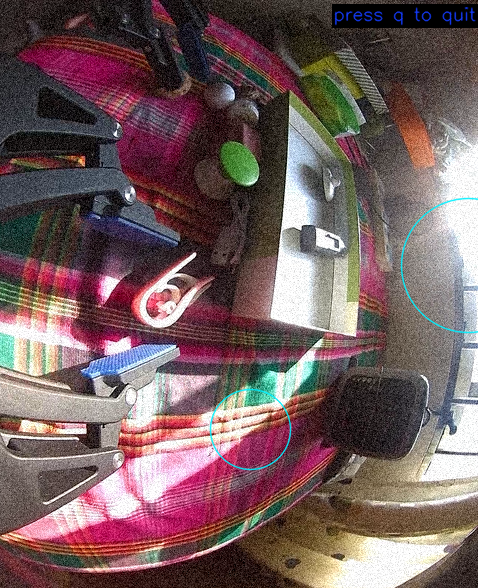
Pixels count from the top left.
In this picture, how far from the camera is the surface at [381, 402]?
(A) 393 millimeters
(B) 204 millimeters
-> B
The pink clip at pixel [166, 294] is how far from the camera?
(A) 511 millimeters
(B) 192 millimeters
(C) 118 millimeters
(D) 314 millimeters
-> C
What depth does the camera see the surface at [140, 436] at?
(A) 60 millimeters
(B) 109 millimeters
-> B
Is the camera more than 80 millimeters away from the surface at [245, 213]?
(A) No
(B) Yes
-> B
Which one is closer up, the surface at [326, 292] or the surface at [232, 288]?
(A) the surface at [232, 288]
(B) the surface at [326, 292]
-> A
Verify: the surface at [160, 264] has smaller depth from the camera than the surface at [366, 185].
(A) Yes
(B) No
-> A
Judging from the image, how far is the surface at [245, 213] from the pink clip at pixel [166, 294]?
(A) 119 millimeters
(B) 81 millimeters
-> B
